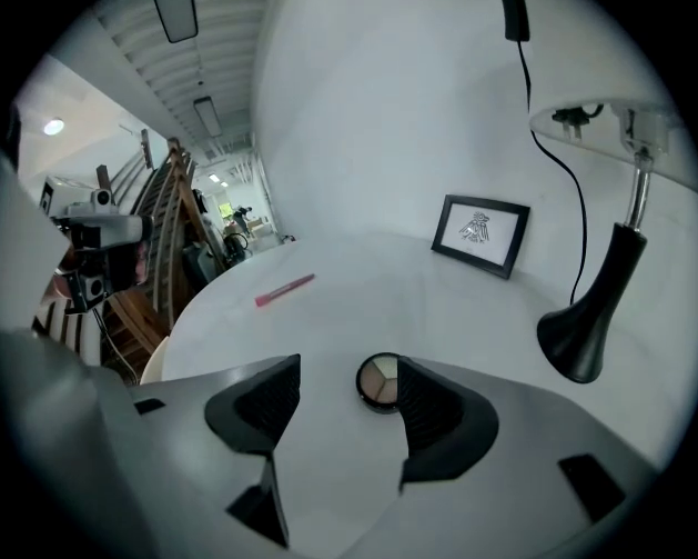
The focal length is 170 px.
From the camera, how far is the pink stick? A rough figure will do.

roughly 29 cm

